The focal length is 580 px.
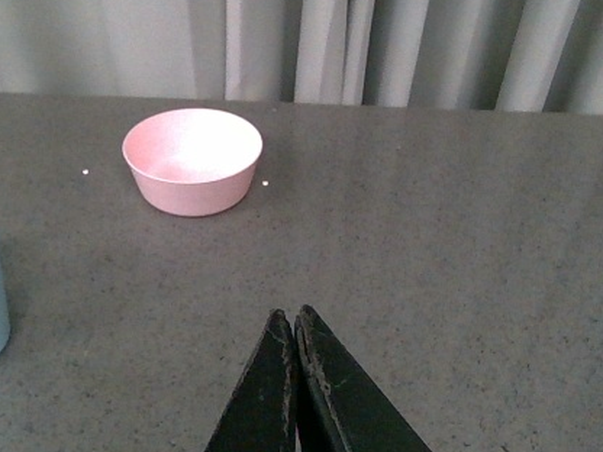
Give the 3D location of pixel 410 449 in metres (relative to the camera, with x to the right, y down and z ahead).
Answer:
(0.012, 0.026, 0.070)

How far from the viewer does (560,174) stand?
1.884 feet

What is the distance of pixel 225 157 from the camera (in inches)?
20.97

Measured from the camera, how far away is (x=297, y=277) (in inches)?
17.16

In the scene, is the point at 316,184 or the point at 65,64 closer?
the point at 316,184

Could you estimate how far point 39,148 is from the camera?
21.68 inches

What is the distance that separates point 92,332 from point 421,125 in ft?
1.350

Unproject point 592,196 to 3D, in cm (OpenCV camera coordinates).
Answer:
(26.3, -2.8, 54.9)

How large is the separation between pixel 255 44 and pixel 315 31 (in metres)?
0.066

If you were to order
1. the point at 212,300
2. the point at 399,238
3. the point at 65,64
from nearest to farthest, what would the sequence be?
the point at 212,300, the point at 399,238, the point at 65,64

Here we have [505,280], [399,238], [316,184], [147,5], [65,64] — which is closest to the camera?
[505,280]

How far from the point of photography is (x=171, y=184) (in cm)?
44.7

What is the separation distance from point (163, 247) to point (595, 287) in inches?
12.93

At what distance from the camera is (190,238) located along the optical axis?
46.2cm

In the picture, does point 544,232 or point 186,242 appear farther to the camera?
point 544,232

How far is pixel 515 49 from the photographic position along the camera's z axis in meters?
0.652

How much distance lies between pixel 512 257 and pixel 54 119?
47.0 centimetres

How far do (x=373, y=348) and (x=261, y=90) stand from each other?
368 millimetres

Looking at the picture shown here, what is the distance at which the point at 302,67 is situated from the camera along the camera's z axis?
0.639m

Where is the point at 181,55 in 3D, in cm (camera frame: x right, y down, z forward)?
(-13.2, -18.8, 61.9)

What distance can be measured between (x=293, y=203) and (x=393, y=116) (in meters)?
0.204

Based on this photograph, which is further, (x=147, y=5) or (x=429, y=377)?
(x=147, y=5)

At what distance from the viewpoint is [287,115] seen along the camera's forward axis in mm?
633
